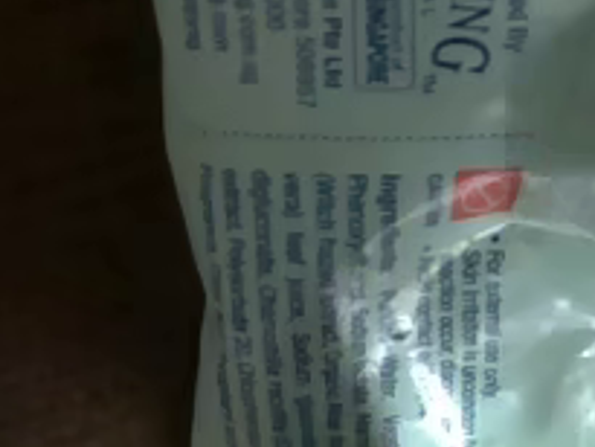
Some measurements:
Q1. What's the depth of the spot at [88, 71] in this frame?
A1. About 8.4 centimetres.

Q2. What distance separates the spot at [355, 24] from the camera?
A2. 7.7 centimetres from the camera.

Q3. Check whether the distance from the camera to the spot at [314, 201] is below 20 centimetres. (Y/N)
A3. Y

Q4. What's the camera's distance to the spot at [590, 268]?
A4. The spot at [590, 268] sits about 8.8 centimetres away.

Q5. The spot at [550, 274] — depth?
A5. Roughly 8.8 centimetres.

